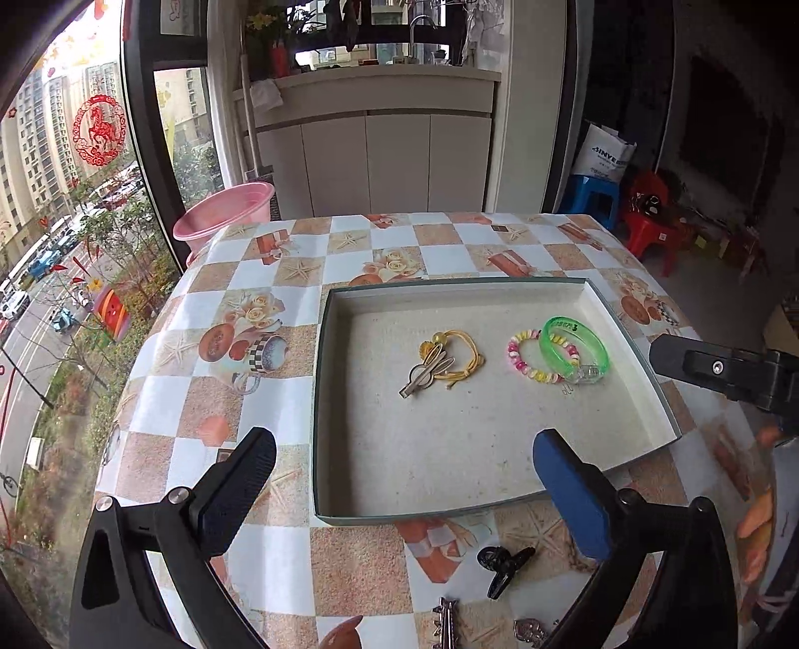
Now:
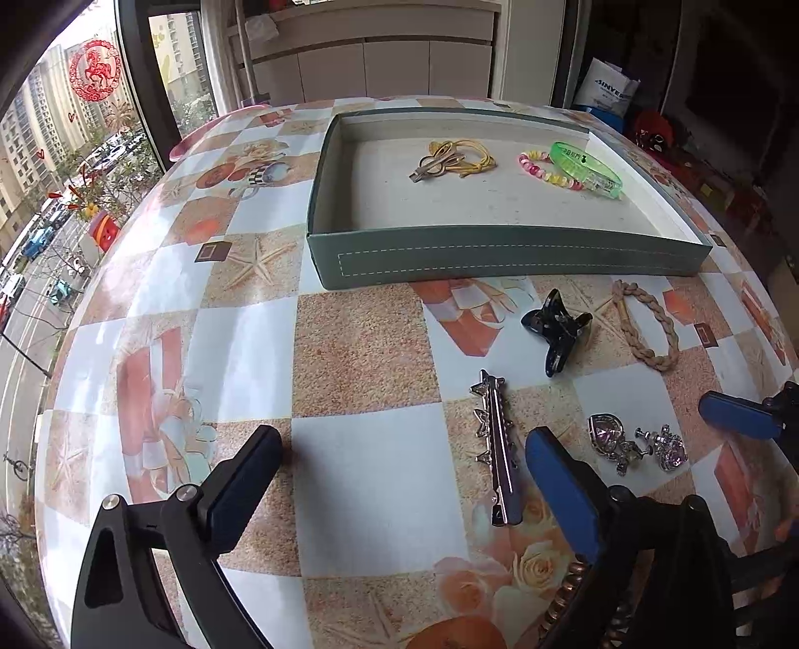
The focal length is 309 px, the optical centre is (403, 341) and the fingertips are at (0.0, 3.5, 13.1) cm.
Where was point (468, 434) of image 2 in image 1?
[429, 631]
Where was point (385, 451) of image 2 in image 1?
[376, 638]
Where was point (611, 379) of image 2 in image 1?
[544, 588]
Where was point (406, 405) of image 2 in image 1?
[390, 614]
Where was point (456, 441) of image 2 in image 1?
[421, 634]
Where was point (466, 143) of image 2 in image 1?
[456, 334]
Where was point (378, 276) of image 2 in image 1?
[371, 521]
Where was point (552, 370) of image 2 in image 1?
[491, 596]
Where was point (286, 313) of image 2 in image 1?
[302, 542]
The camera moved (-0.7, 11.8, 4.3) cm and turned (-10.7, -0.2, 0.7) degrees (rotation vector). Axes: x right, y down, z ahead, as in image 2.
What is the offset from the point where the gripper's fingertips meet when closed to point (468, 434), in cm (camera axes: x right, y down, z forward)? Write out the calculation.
Match in image 1: (429, 631)
Lens distortion: too large to triangulate
Estimated depth ~ 11.8 cm
Right of the camera ~ 2.6 cm
Down from the camera ~ 3.7 cm
From the fingertips = (right, down, depth) - fingertips = (2.6, 3.7, 11.8) - (0.0, 3.5, 13.1) = (2.6, 0.2, -1.3) cm
If I closed now, would that point be between the fingertips? maybe
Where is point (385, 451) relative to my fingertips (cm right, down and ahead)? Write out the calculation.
Match in image 1: (376, 638)
Lens distortion: too large to triangulate
Estimated depth ~ 11.4 cm
Right of the camera = (x - centre x) * depth / focal length = (385 - 403) * 11.4 / 309 = -0.7 cm
Down from the camera = (y - centre y) * depth / focal length = (451 - 341) * 11.4 / 309 = 4.1 cm
From the fingertips = (right, down, depth) - fingertips = (-0.7, 4.1, 11.4) - (0.0, 3.5, 13.1) = (-0.7, 0.6, -1.7) cm
If I closed now, would that point be between the fingertips? yes
